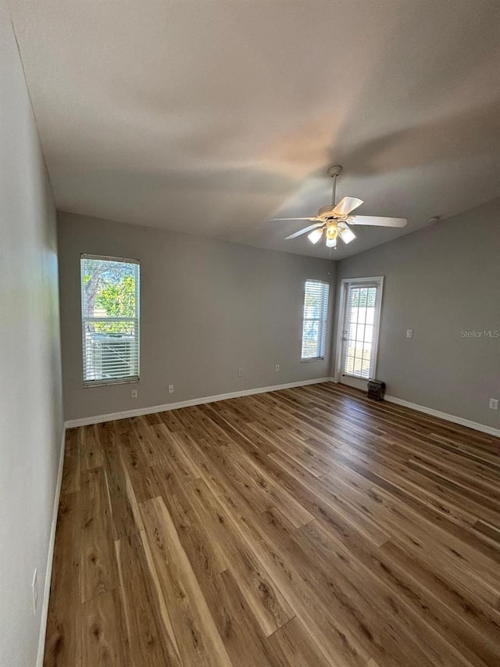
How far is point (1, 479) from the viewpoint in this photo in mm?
770

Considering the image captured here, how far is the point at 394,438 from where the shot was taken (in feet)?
10.8

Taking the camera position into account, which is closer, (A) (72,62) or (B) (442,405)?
(A) (72,62)

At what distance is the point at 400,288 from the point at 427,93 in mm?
3156

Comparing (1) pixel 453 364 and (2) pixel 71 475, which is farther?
(1) pixel 453 364

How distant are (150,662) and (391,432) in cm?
318

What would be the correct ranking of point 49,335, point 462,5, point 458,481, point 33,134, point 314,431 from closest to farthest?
point 462,5 → point 33,134 → point 49,335 → point 458,481 → point 314,431

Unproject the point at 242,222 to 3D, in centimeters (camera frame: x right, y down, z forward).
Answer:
(-10, -145, 357)

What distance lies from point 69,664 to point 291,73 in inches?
117

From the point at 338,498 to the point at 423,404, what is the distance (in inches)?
110

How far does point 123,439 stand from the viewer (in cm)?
303

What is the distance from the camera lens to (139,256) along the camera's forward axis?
3.53 metres

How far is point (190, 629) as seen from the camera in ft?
4.18

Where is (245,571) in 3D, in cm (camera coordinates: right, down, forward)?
(-2, 137, 157)

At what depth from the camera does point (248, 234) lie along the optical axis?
4.02 metres

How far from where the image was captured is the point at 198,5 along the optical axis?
44.6 inches

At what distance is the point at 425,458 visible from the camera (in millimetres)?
2855

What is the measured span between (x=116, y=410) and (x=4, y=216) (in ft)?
10.4

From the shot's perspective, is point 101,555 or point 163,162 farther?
point 163,162

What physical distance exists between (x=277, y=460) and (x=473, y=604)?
5.17 ft

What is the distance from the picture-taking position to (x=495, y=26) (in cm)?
140

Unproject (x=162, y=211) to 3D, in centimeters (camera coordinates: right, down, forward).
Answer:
(-101, -140, 314)

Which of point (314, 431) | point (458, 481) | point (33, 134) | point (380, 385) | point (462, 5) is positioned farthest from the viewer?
point (380, 385)
